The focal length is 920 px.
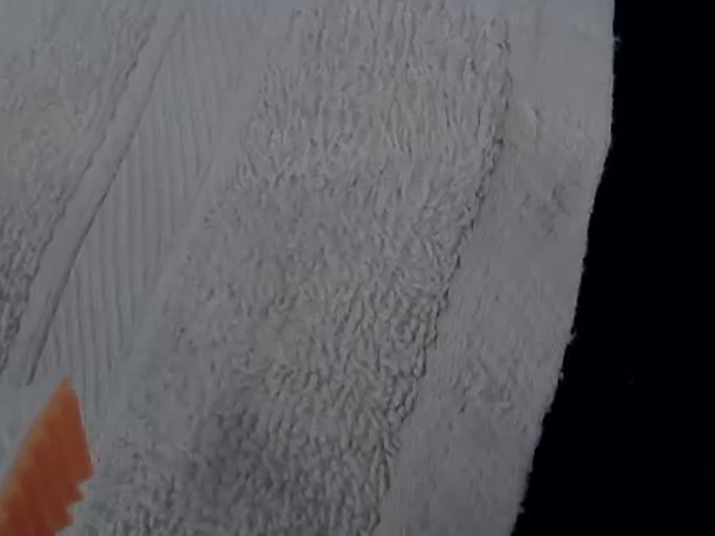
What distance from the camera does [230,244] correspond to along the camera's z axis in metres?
0.152

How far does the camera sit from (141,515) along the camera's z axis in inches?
5.40

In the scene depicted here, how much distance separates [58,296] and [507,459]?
8.2cm

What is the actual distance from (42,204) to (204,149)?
34 mm

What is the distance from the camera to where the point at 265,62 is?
0.540 feet

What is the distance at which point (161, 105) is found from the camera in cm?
16.6

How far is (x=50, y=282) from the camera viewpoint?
157 mm

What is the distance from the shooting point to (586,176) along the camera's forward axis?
0.143 metres

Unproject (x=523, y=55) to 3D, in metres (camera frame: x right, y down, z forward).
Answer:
(0.029, -0.037, 0.153)

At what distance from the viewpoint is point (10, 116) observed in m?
0.174

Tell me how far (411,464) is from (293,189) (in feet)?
0.166

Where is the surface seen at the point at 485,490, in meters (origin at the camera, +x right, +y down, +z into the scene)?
(0.018, 0.032, 0.128)

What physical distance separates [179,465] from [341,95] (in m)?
0.069

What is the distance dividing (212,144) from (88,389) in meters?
0.048

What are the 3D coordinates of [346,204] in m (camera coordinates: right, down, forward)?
(-0.002, -0.010, 0.150)

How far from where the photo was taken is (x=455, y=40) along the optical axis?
0.516 ft

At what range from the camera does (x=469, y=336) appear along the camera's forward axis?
0.449 ft

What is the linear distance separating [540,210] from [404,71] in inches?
1.41
